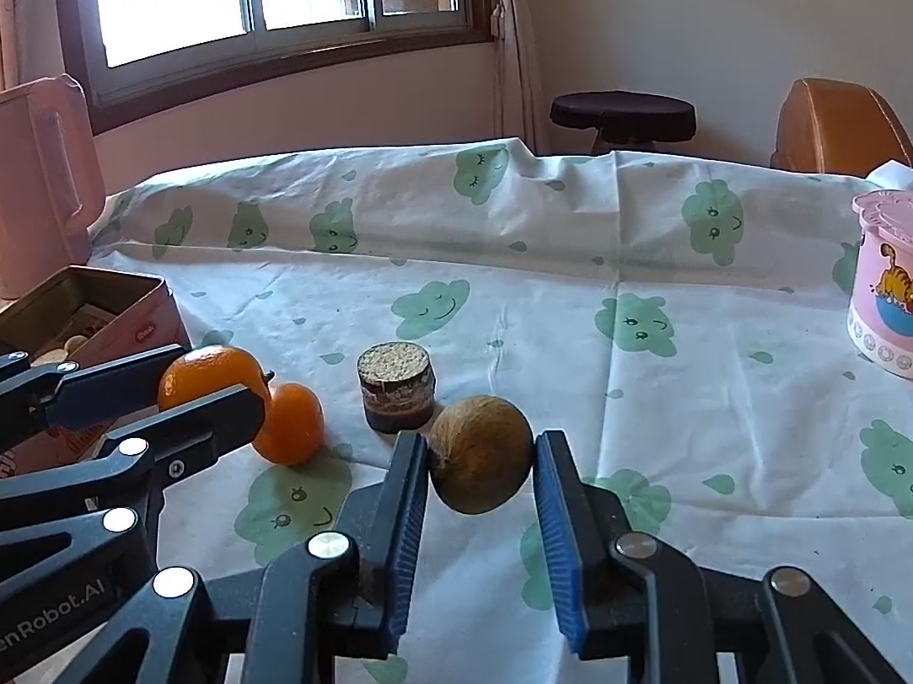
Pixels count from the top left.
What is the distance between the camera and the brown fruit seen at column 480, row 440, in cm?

I'd estimate 11.3cm.

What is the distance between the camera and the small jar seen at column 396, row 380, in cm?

I'd estimate 21.3cm.

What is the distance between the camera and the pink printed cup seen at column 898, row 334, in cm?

I'd estimate 21.3cm.

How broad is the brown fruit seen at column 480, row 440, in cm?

Probably around 2.3cm.

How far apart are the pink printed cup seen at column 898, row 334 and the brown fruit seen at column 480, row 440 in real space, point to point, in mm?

Roughly 252mm.

